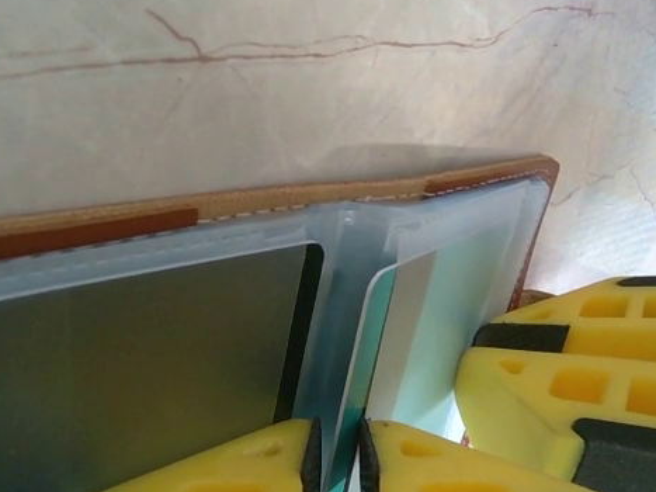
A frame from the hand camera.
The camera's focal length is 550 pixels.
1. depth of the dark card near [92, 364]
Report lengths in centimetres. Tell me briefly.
6.1 cm or so.
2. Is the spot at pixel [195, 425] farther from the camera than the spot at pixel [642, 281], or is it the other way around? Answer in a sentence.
The spot at pixel [642, 281] is deeper.
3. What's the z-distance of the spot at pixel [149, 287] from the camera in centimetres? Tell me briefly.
6.3 cm.
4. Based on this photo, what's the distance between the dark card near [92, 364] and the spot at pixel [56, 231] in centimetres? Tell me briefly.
About 1.6 cm.
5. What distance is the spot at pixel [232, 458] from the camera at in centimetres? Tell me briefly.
Approximately 7.4 cm.
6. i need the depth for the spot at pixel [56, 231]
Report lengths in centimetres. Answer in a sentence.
I'd say 5.6 cm.
